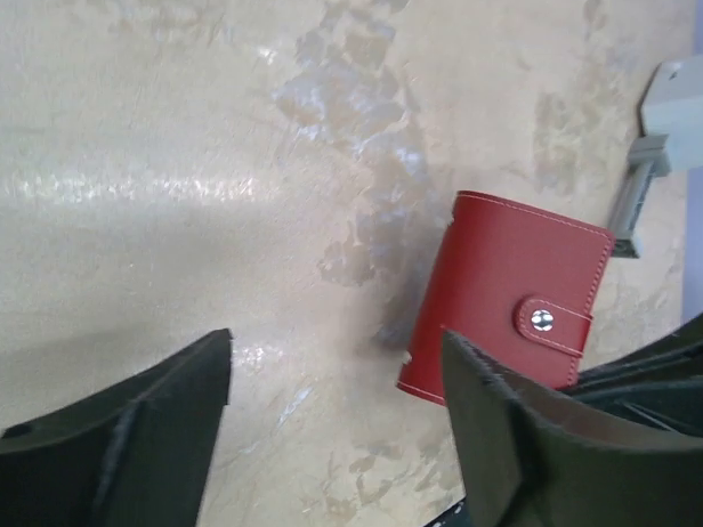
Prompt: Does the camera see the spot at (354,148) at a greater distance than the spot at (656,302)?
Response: no

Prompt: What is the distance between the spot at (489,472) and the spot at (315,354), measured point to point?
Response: That's roughly 14.0 cm.

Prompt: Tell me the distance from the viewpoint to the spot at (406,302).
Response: About 26.8 cm from the camera.

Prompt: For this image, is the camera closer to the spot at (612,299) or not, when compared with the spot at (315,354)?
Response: no

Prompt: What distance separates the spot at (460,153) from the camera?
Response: 28.9 cm from the camera.

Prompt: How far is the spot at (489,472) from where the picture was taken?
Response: That's 9.7 cm.

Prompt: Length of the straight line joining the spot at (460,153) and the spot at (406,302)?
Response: They're about 10.5 cm apart.

